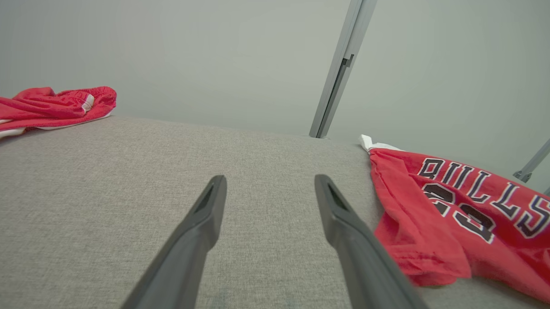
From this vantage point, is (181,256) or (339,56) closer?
(181,256)

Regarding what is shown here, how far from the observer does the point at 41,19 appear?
48.9cm

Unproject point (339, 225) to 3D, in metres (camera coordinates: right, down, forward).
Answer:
(0.022, 0.024, 0.075)

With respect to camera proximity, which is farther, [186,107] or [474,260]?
[186,107]

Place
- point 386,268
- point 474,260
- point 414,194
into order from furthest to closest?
point 414,194 > point 474,260 > point 386,268

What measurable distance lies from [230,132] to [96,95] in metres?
0.235

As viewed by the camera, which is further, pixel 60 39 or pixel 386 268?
pixel 60 39

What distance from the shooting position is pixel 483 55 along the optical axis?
0.671m

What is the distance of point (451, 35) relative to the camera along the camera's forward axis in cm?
63.2

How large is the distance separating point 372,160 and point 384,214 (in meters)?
0.135

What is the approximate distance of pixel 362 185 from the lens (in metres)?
0.294

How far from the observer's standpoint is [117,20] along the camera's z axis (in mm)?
517

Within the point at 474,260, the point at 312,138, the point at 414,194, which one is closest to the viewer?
the point at 474,260

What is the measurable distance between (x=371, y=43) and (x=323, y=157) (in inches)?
18.24

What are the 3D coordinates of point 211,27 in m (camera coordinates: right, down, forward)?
(-0.154, -0.311, 0.554)

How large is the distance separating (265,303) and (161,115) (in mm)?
632

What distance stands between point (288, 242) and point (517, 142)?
1.206 m

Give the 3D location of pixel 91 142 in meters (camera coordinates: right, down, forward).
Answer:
(-0.230, -0.015, 0.275)

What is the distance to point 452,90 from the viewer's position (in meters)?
0.722

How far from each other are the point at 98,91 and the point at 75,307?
0.374m

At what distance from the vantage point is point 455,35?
0.633 metres

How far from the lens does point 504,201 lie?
0.801 ft

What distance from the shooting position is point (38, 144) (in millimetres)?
255
